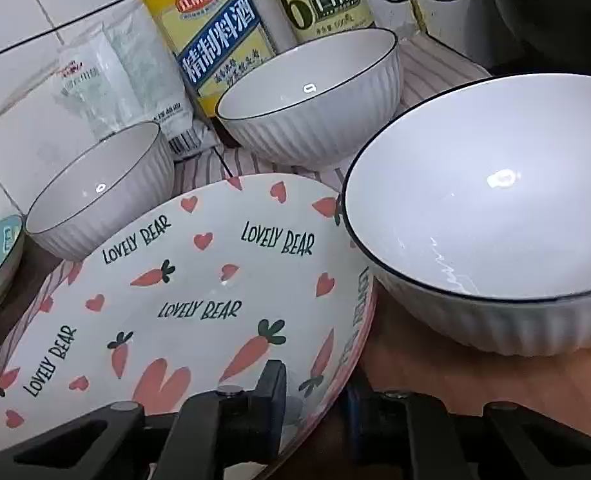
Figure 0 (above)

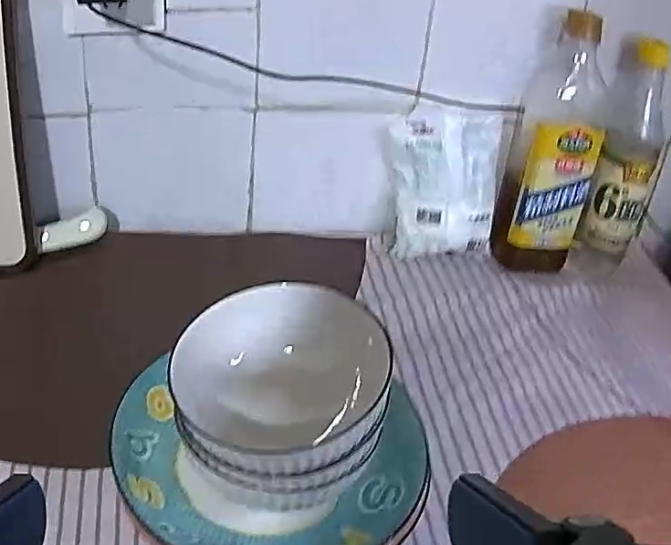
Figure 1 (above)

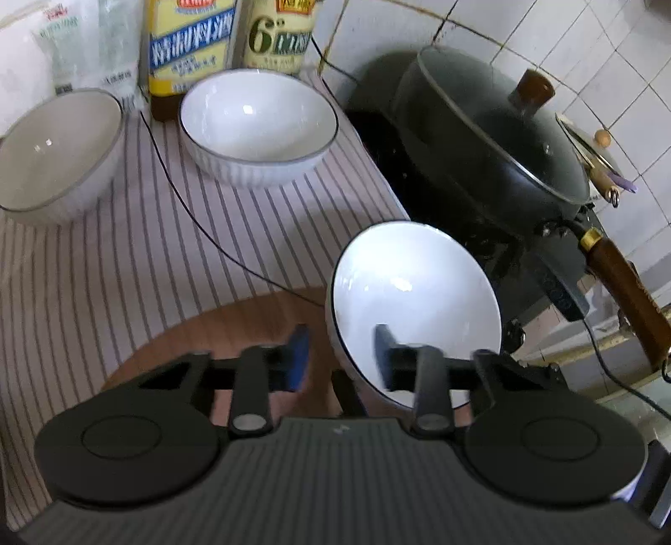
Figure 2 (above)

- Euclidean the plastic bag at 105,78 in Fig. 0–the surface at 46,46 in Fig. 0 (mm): 79
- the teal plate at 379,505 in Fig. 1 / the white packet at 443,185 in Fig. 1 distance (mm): 334
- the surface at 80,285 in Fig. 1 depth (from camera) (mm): 579
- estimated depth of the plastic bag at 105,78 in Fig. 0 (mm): 379
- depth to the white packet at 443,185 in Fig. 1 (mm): 639
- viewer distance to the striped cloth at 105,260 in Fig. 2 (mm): 174
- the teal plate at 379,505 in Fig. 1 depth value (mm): 404
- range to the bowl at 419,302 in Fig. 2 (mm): 204
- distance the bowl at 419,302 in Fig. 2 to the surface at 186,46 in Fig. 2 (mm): 271
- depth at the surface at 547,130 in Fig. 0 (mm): 166
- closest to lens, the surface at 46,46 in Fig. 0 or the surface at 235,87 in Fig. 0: surface at 235,87 in Fig. 0
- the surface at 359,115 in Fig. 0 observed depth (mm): 250
